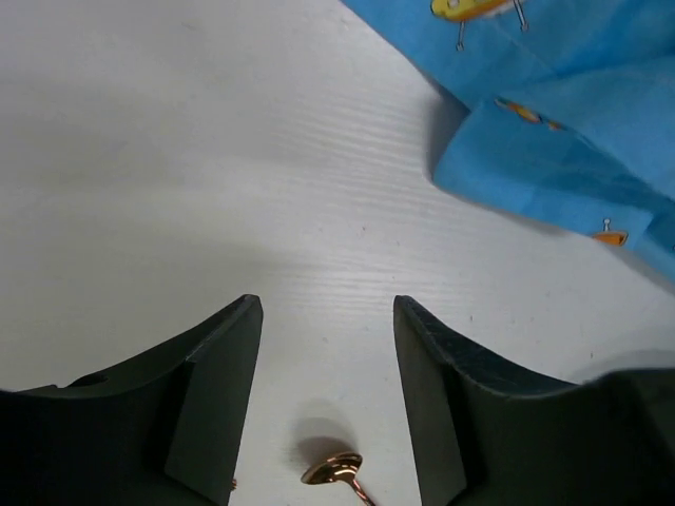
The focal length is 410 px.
The estimated depth of the spot at pixel 392,95 from the camera is 185 millimeters.
The estimated depth of the spot at pixel 240,146 from the camera is 181 millimeters.
The estimated depth of the spot at pixel 150,249 from the camera is 193 millimeters.
